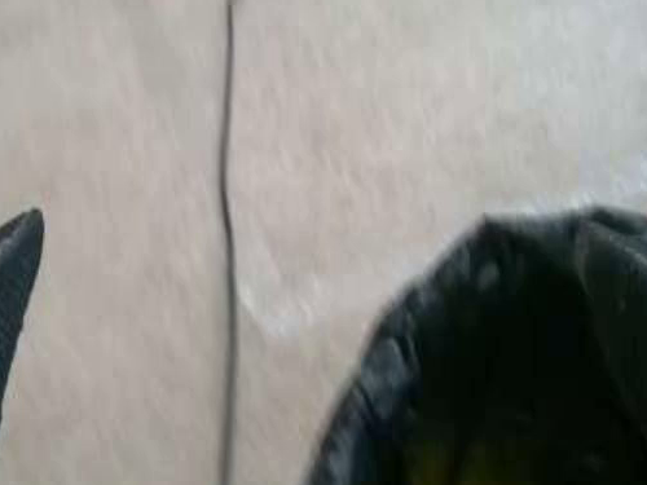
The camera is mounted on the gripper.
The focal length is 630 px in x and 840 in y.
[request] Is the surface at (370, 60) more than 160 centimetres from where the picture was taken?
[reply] no
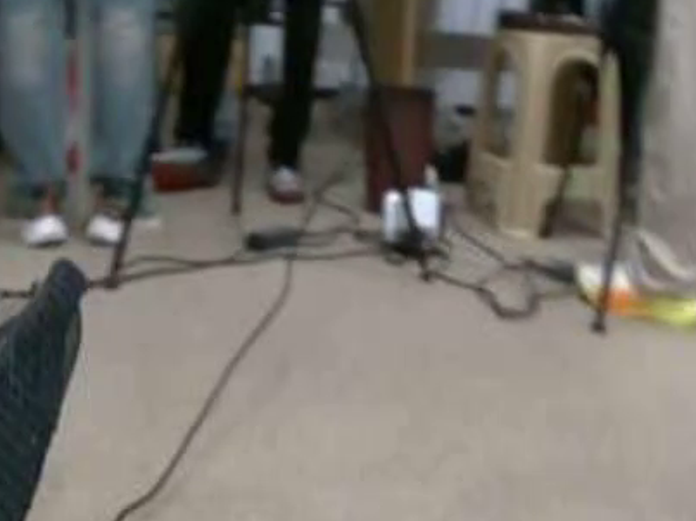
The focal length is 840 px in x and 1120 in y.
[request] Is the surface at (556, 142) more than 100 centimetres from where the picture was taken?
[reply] yes
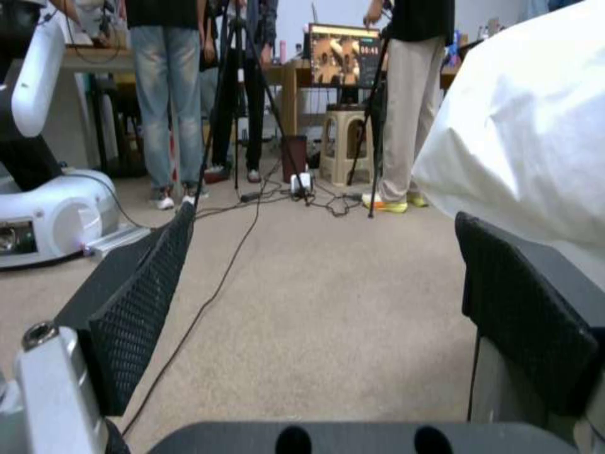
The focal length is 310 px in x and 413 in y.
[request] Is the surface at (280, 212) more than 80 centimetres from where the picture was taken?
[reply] yes
